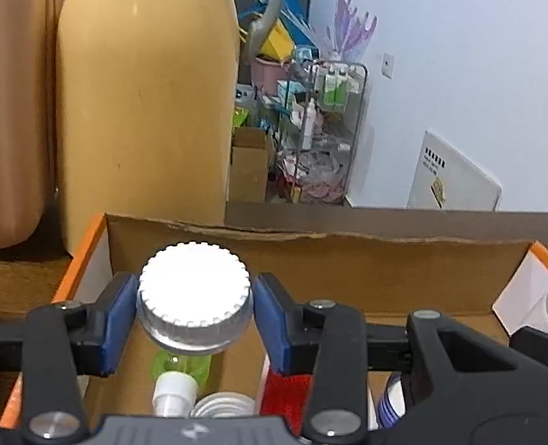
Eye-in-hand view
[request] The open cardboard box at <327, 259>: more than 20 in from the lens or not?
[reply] No.
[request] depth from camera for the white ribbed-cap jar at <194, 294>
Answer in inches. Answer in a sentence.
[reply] The white ribbed-cap jar at <194, 294> is at a depth of 5.7 in.
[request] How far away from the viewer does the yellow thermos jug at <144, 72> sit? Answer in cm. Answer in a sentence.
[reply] The z-distance from the camera to the yellow thermos jug at <144, 72> is 29.2 cm.
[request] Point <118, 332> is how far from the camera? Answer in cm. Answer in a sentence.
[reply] Point <118, 332> sits 11.4 cm from the camera.
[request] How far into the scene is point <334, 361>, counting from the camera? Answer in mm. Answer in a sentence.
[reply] Along the camera's viewing axis, point <334, 361> is 86 mm out.
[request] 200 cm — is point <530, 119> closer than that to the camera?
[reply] Yes.
